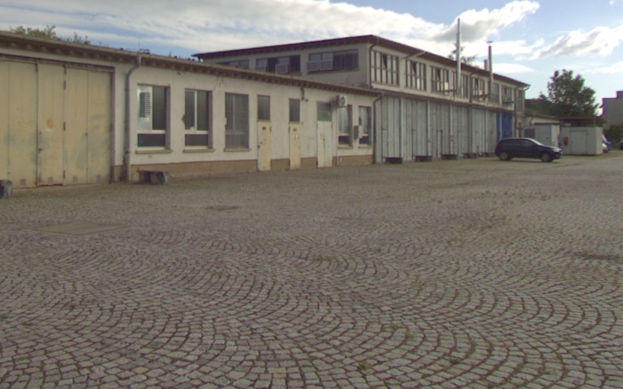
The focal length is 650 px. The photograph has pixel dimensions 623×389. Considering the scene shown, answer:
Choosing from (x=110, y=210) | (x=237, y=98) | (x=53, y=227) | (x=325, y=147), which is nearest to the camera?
(x=53, y=227)

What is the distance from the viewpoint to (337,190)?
64.7 ft

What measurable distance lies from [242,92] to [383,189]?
8642mm

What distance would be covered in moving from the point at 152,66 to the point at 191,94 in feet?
13.3

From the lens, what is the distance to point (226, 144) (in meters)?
25.7

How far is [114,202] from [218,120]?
10.7 m

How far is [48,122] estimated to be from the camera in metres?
18.1

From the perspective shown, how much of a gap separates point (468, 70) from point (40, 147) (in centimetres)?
4271

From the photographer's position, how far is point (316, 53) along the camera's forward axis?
39305 mm

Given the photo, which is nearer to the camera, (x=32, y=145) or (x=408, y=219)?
(x=408, y=219)

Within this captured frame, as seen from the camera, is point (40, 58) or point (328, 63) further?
point (328, 63)

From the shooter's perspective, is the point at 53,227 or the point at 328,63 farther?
the point at 328,63

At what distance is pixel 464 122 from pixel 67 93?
135 feet

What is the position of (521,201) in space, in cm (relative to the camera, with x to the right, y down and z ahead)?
(486, 12, 1595)

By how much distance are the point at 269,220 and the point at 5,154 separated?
9.46 meters

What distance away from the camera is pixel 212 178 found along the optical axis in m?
23.4

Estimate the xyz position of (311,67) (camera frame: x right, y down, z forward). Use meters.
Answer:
(0.03, -7.53, 39.34)

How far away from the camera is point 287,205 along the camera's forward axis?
14950 mm

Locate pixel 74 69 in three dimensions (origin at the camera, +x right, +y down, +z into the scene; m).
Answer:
(-7.21, -3.66, 18.80)

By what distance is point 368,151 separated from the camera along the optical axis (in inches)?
1466

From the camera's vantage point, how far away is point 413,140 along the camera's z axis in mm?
44566

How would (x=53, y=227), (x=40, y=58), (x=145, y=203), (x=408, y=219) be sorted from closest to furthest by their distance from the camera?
1. (x=53, y=227)
2. (x=408, y=219)
3. (x=145, y=203)
4. (x=40, y=58)

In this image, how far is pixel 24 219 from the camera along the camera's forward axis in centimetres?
1111
